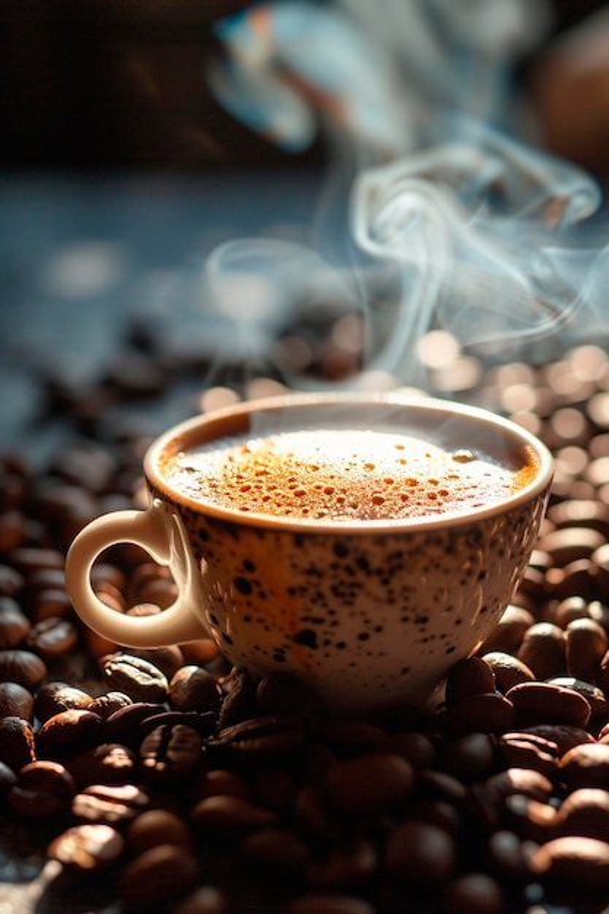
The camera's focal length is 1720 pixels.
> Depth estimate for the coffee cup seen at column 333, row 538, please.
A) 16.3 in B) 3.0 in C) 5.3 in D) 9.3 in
D) 9.3 in
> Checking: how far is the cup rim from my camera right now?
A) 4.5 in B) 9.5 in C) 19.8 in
B) 9.5 in
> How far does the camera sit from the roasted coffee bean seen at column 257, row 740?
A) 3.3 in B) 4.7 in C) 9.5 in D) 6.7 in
C) 9.5 in
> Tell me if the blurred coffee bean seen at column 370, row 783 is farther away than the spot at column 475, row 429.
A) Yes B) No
B) No
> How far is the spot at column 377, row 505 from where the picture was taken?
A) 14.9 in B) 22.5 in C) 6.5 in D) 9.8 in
D) 9.8 in
